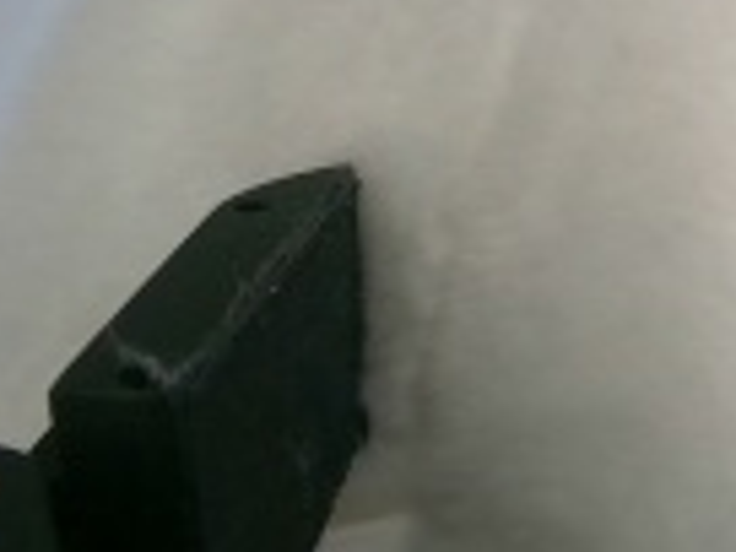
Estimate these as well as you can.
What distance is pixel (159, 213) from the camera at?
About 0.116 m.
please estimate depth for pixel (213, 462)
About 0.073 m.
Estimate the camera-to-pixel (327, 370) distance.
About 0.091 m.
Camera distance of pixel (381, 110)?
About 0.102 m.
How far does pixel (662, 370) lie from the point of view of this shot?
About 0.092 m.
